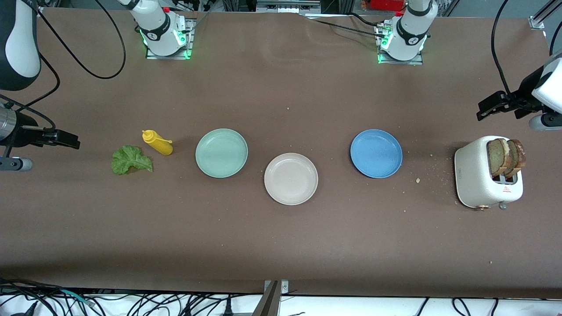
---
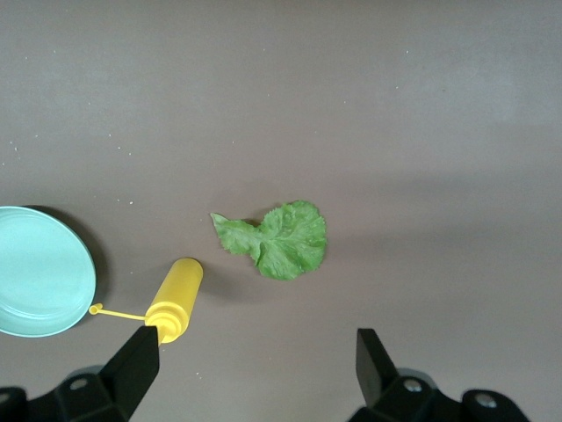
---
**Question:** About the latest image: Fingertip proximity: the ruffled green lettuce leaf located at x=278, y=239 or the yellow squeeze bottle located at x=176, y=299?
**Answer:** the yellow squeeze bottle

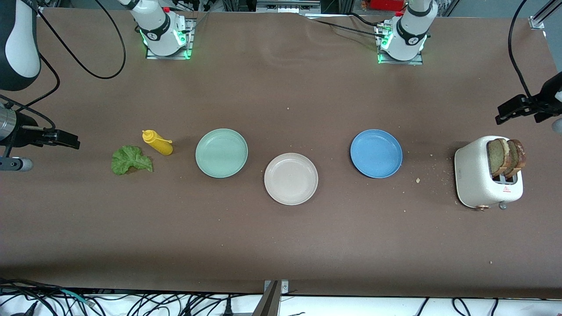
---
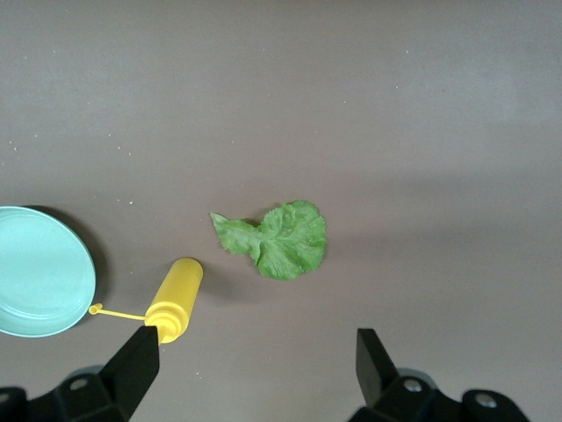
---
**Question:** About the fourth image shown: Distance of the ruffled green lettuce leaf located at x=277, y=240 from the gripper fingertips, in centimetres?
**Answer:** I'd put it at 32.3 cm.

